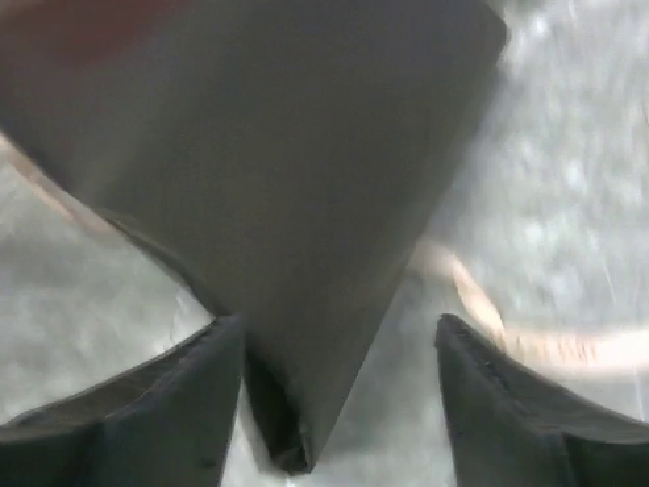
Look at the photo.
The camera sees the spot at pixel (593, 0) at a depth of 41.8 cm.
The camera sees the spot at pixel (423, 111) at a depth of 28.3 cm.
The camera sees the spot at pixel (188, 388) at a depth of 10.1 cm.
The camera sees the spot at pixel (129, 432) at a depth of 7.6 cm.
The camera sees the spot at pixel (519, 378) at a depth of 9.2 cm.
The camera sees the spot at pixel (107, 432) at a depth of 7.1 cm.
